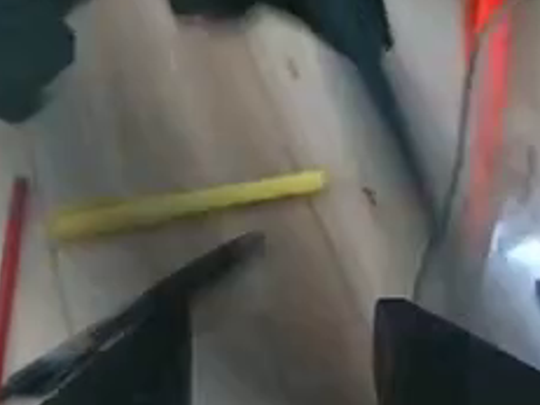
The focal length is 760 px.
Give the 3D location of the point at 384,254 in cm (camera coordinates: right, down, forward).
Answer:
(4.7, 2.1, 31.9)

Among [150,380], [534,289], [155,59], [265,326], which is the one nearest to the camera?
[150,380]

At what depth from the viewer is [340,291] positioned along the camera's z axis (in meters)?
0.318

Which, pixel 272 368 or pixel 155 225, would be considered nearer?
pixel 272 368

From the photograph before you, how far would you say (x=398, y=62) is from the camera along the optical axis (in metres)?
0.351

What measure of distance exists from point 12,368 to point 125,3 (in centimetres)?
19.9

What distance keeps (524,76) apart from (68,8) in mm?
212

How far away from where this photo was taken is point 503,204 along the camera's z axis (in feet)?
1.033

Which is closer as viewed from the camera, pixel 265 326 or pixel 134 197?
pixel 265 326

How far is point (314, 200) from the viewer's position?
33.6cm

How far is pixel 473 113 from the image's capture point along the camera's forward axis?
332 mm

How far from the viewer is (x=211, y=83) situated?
373 mm

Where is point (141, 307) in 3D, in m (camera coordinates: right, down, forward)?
(-0.058, 0.047, 0.336)

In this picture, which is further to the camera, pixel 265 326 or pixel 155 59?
pixel 155 59

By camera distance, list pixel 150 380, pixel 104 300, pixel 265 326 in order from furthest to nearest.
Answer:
pixel 104 300 → pixel 265 326 → pixel 150 380

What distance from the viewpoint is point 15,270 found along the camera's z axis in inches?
14.18

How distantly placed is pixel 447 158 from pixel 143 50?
16.5 cm

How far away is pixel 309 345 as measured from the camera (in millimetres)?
313

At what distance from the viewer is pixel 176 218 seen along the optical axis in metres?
0.349

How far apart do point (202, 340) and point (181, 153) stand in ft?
0.300

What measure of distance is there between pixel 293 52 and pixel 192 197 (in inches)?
3.39

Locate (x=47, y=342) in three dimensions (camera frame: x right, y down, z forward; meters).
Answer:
(-0.102, 0.064, 0.342)

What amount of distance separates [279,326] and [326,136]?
8.8 centimetres
